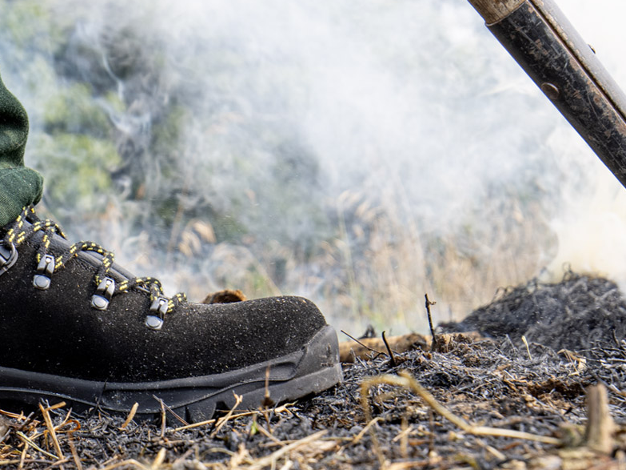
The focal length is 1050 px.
the boot lace at pixel (101, 271) depth value (cm): 54
camera range to the black hiking boot at pixel (49, 339) (cm): 53
